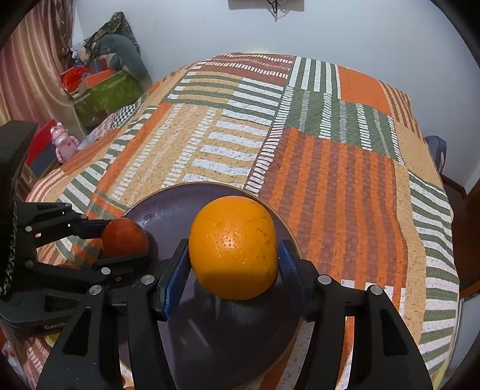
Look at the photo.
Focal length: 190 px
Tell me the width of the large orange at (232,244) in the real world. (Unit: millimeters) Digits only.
49
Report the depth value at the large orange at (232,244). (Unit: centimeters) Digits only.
9.0
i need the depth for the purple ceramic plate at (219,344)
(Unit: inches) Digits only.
4.1
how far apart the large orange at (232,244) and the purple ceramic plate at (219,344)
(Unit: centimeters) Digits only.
8.6
